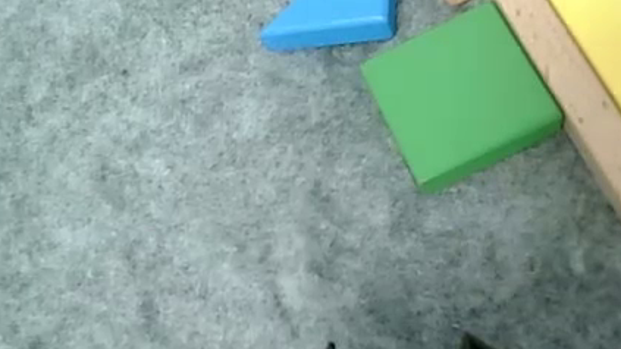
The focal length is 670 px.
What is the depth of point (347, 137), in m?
0.161
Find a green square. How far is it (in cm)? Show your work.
Pixel: (464, 94)
Edges: (391, 131), (530, 62)
Size in the image = sqrt((530 - 391)**2 + (131 - 62)**2) = 155 px
Physical size ~ 3.4 cm
Distance from the camera = focal length * physical size / size in the image = 670 * 3.4 / 155 = 14.7 cm
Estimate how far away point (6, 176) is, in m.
0.177
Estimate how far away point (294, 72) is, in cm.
16.7
